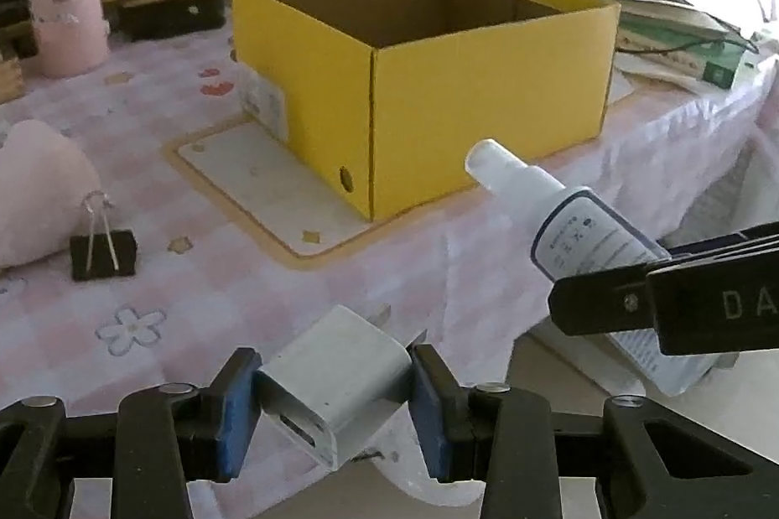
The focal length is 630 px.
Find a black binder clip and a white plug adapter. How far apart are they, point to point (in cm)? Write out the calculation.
Black binder clip: at (103, 252), depth ≈ 37.6 cm
White plug adapter: at (332, 381), depth ≈ 13.5 cm
Difference in the image plane ≈ 14.8 cm
Depth difference = 37.6 − 13.5 = 24.1 cm
Total distance = √(difference in the image plane² + depth difference²) = √(14.8² + 24.1²) = 28.3 cm
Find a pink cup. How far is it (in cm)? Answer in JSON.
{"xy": [60, 1], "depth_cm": 62.7}
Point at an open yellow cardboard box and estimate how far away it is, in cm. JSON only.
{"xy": [421, 76], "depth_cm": 37.7}
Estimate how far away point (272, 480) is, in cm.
43.2
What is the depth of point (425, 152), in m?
0.411
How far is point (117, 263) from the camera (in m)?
0.374
